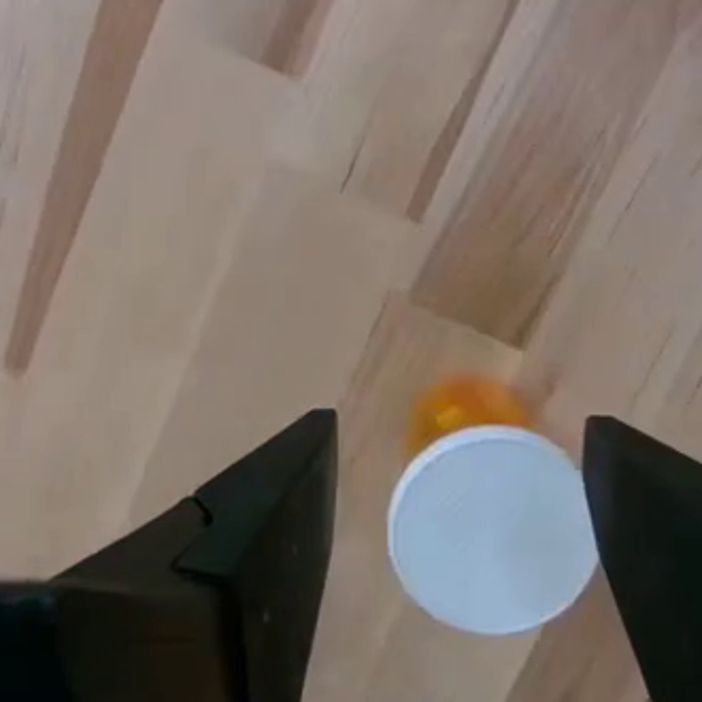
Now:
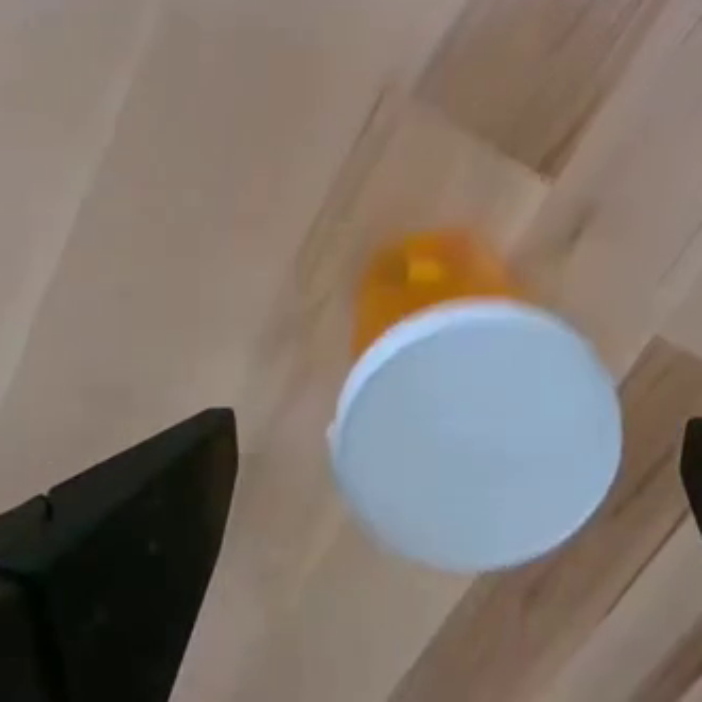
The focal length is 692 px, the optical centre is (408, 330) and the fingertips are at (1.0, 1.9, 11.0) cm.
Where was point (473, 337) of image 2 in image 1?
[482, 452]
